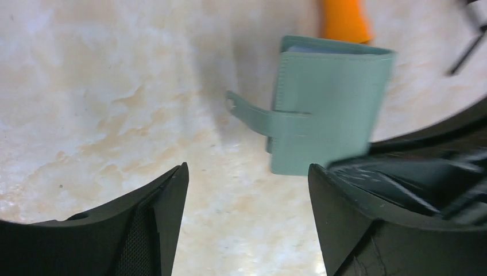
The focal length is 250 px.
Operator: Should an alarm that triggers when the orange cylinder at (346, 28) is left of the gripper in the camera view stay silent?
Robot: yes
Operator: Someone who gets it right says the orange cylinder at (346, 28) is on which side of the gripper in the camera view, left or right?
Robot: right
